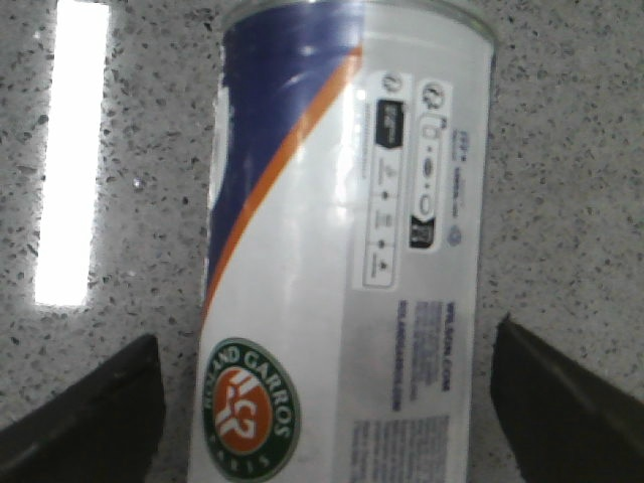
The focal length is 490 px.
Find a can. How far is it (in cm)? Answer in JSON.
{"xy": [342, 231], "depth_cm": 9.5}
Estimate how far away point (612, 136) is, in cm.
20.0
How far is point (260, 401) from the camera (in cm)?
9.5
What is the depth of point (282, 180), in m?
0.097
